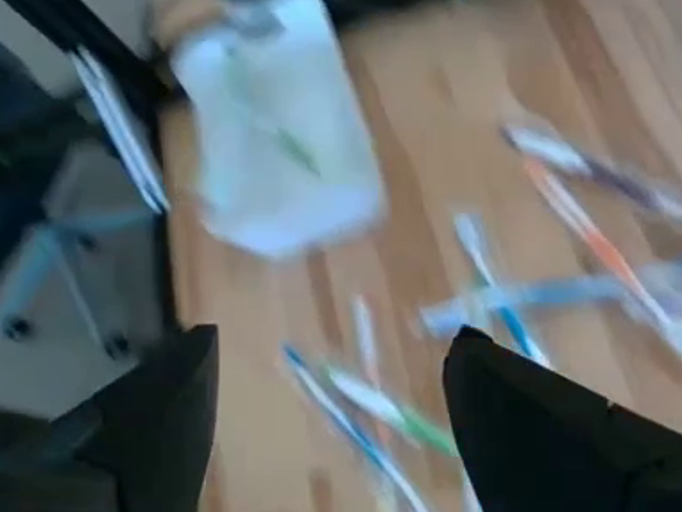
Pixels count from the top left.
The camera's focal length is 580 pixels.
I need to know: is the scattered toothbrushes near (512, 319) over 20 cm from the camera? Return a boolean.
true
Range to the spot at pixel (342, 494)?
Roughly 42 cm.
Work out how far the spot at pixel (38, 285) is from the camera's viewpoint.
Estimated at 166 cm.
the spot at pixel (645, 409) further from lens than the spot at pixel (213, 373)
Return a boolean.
true
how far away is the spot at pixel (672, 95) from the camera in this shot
About 44 cm.
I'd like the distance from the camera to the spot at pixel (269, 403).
Somewhere near 45 cm.
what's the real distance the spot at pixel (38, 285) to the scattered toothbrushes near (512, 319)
Estimated: 161 cm.
